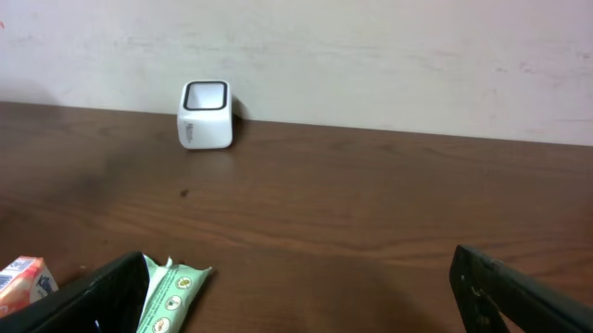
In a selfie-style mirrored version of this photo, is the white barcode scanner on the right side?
Yes.

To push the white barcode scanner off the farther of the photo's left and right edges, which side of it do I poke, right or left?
Left.

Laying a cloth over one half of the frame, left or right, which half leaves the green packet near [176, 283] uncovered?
Right.

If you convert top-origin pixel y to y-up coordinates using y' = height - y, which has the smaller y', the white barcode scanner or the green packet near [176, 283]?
The green packet.

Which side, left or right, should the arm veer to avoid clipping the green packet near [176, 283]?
Right.

